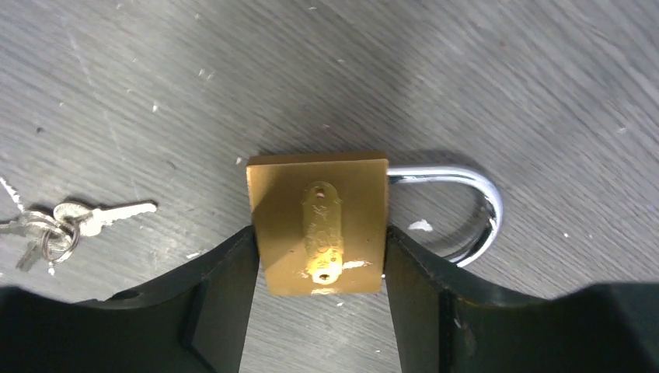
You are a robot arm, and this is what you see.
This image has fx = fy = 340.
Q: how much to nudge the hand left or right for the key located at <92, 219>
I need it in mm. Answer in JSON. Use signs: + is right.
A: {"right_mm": -97}
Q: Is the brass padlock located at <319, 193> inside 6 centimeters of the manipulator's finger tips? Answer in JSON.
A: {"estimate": true}
